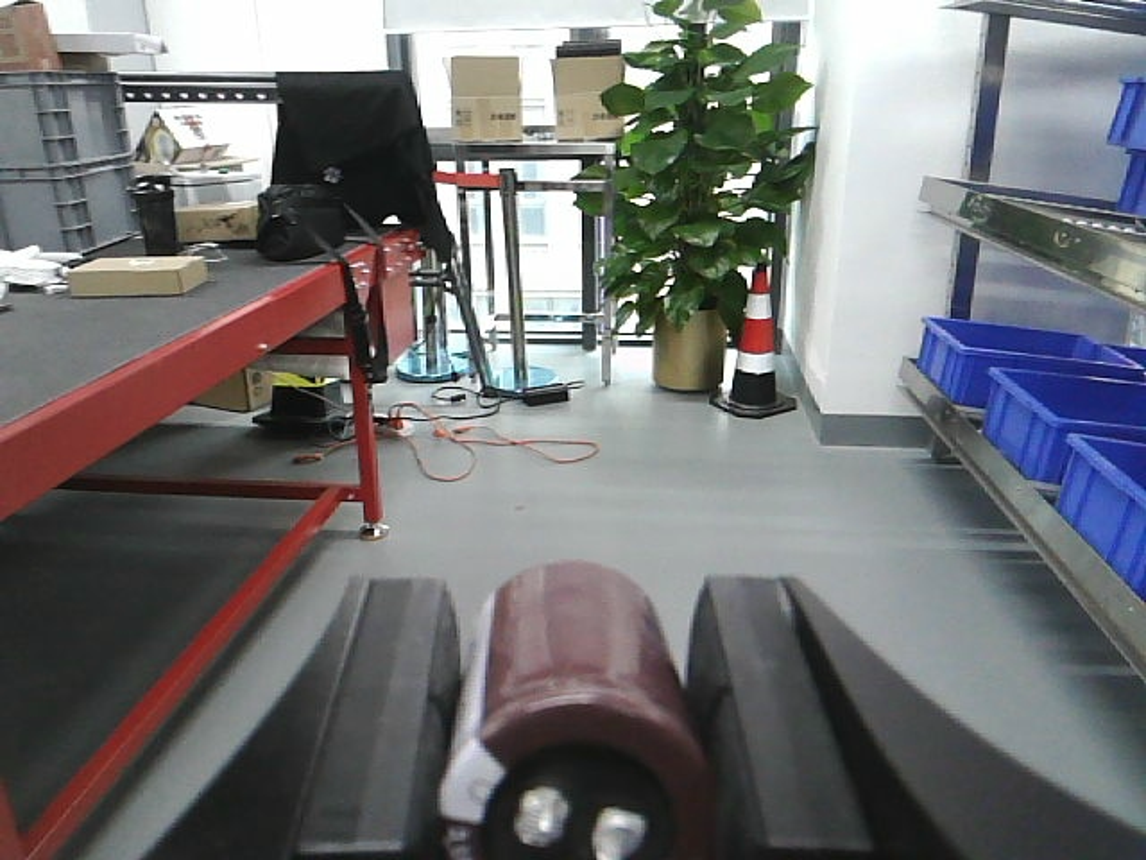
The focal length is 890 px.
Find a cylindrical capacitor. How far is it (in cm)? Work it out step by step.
Location: (582, 699)
Endpoints: (459, 710), (688, 710)
Span in the image = 688 − 459 = 229 px
True span ≈ 2.3 cm
Distance from the camera = focal length × true span / span in the image = 890 × 2.3 / 229 = 8.9 cm
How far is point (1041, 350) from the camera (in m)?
2.40
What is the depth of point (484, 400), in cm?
330.3
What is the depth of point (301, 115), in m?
2.31
